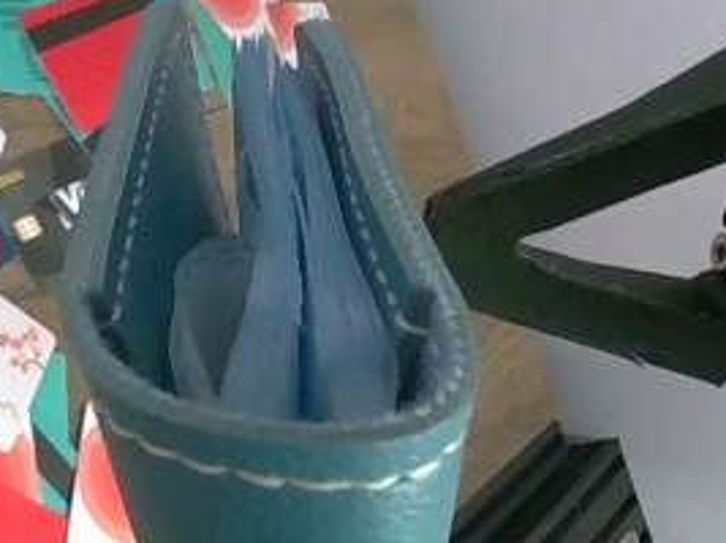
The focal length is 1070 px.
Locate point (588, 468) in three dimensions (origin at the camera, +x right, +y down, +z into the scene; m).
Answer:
(0.155, 0.137, 0.736)

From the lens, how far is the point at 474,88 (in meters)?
0.764

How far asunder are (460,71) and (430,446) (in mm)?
727

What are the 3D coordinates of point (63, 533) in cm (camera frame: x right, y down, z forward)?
(-11.3, 9.9, 38.8)

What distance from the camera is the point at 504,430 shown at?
0.670 m

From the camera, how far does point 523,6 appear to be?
0.732m

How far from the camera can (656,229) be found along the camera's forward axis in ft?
2.372

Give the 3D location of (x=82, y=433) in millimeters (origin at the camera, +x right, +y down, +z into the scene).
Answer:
(-111, 64, 411)

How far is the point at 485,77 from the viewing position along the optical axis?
758 millimetres

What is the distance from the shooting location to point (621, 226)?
735 millimetres

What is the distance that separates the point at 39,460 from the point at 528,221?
28.8 cm

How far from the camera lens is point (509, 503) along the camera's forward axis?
2.143ft

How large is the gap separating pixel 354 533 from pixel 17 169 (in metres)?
0.393

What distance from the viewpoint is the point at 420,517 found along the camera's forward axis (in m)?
0.059

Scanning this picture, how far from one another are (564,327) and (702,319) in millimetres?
25

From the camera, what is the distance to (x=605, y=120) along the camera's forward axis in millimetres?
159
